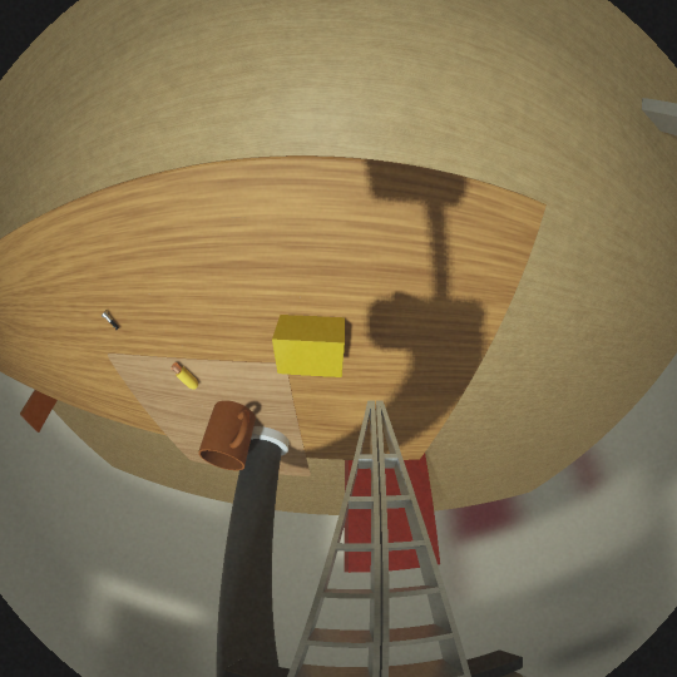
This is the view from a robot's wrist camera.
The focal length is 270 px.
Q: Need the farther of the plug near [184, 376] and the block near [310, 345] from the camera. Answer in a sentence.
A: Of the plug near [184, 376] and the block near [310, 345], the one farther from the camera is the plug.
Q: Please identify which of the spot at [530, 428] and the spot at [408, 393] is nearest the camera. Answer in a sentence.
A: Of the spot at [408, 393] and the spot at [530, 428], the one nearer the lens is the spot at [408, 393].
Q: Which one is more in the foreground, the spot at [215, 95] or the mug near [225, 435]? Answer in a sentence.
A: Of the spot at [215, 95] and the mug near [225, 435], nearest the camera position is the mug near [225, 435].
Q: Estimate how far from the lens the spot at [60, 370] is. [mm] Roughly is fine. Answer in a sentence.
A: The spot at [60, 370] has a depth from the camera of 392 mm.
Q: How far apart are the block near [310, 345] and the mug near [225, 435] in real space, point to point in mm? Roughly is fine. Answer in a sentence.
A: The segment joining the block near [310, 345] and the mug near [225, 435] has a length of 212 mm.
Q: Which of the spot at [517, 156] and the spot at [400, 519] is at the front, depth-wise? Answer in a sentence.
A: Between the spot at [517, 156] and the spot at [400, 519], the one more in the foreground is the spot at [517, 156].
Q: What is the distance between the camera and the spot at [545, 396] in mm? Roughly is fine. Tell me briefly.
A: The depth of the spot at [545, 396] is 1671 mm.
